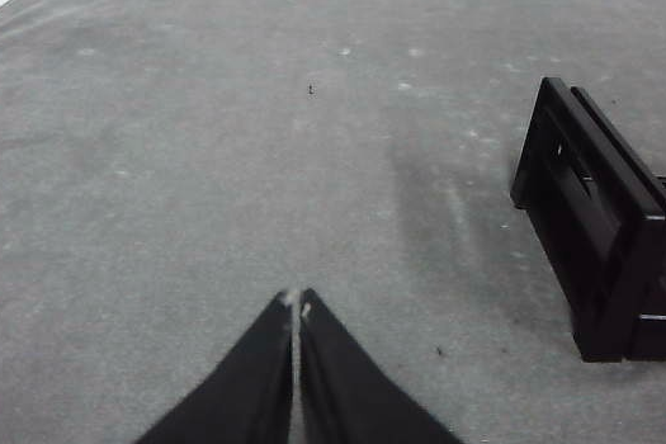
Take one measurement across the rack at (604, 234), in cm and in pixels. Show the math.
Physical size ≈ 11.1 cm
Edge pixels: (601, 112), (601, 362)
Apparent size = 362 − 112 = 250 px
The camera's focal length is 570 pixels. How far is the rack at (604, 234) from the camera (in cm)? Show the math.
Depth = focal length × physical size / apparent size = 570 × 11.1 / 250 = 25.3 cm
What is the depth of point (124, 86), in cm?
47.3
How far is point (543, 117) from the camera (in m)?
0.304
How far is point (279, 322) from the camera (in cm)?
10.5
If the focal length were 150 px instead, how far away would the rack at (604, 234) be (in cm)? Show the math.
Depth = focal length × physical size / apparent size = 150 × 11.1 / 250 = 6.7 cm
